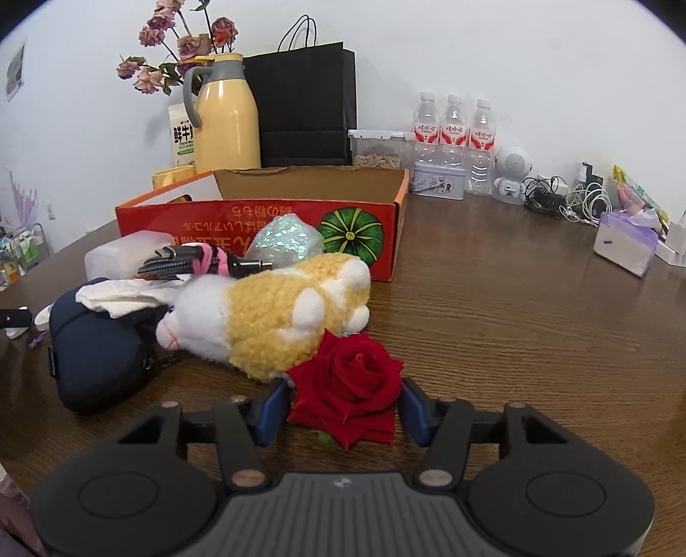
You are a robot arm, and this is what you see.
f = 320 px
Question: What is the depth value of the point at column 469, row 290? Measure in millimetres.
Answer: The point at column 469, row 290 has a depth from the camera of 273 mm.

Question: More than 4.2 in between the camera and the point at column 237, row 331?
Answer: Yep

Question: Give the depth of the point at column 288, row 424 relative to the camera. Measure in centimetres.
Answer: The estimated depth of the point at column 288, row 424 from the camera is 15.7 cm.

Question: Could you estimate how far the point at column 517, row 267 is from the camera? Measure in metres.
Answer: Measured from the camera, the point at column 517, row 267 is 0.322 m away.

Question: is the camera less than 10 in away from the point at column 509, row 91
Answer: Nope

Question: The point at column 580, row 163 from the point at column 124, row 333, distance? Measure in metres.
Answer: The segment joining the point at column 580, row 163 and the point at column 124, row 333 has a length of 0.893 m.

